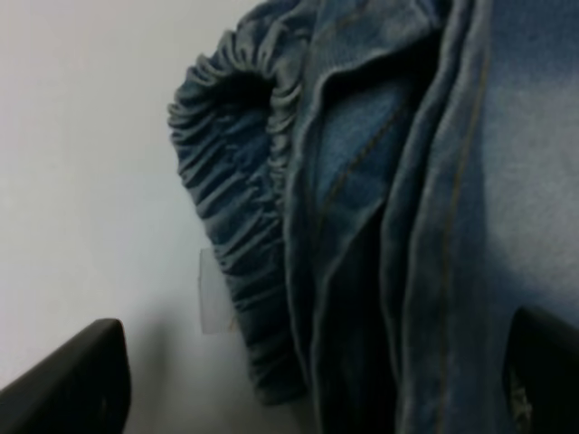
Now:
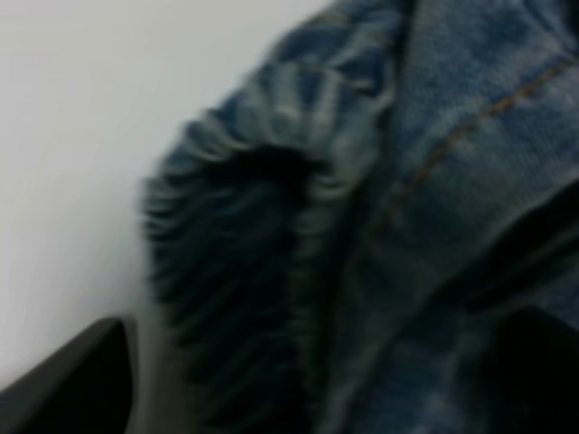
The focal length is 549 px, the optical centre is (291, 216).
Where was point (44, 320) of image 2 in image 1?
[114, 209]
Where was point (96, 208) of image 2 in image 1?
[143, 138]
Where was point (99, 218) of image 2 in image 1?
[145, 145]
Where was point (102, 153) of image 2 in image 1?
[145, 102]
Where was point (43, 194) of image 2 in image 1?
[109, 129]
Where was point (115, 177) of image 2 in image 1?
[154, 118]
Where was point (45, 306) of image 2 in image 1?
[114, 201]
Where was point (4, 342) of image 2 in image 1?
[90, 221]
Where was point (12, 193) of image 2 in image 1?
[90, 127]
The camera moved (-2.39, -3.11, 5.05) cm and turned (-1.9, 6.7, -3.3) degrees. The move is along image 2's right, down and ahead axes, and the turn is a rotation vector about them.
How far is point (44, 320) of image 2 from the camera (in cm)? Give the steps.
In image 1: (114, 209)
Lens distortion: small
With the camera's turn undone = (114, 209) rotated by (1.9, -6.7, 3.3) degrees = (41, 177)
Parallax in y = 177 - 320 = -143 px
Pixels from centre = 177 - 216 = -39 px
Depth = (focal length * move down - pixels from centre * move ahead) / parallax = (549 * (-3.11) - (-39) * 5.05) / (-143) = (-1707.39 - (-196.95)) / (-143) = -1510.44 / (-143) = 10.6 cm
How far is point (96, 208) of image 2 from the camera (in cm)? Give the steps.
In image 1: (143, 138)
Lens distortion: small
With the camera's turn undone = (143, 138) rotated by (1.9, -6.7, 3.3) degrees = (76, 105)
Parallax in y = 105 - 208 = -103 px
Pixels from centre = 105 - 216 = -111 px
Depth = (focal length * move down - pixels from centre * move ahead) / parallax = (549 * (-3.11) - (-111) * 5.05) / (-103) = (-1707.39 - (-560.55)) / (-103) = -1146.84 / (-103) = 11.1 cm
